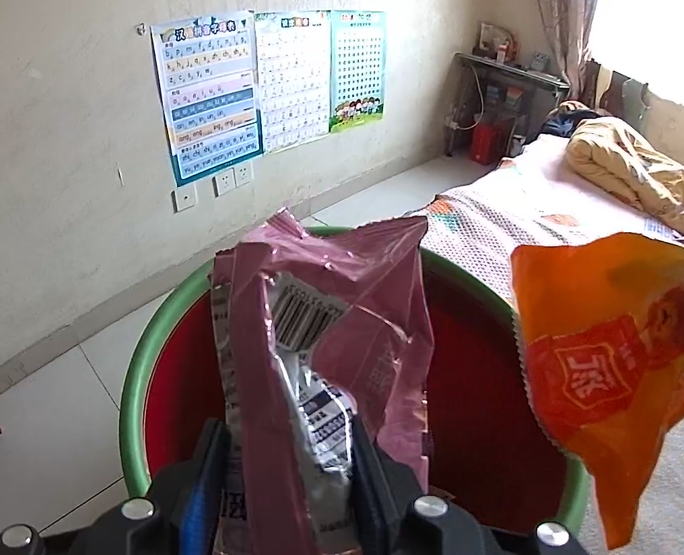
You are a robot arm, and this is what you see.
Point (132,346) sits 1265 millimetres from the camera.
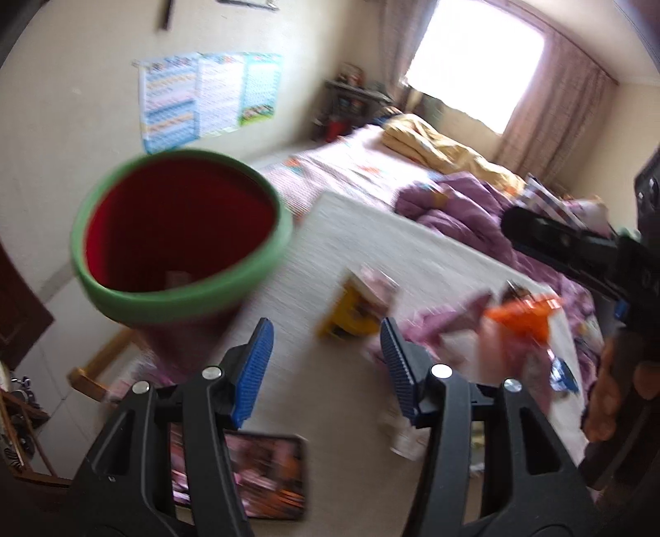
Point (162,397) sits 63 millimetres from the camera.
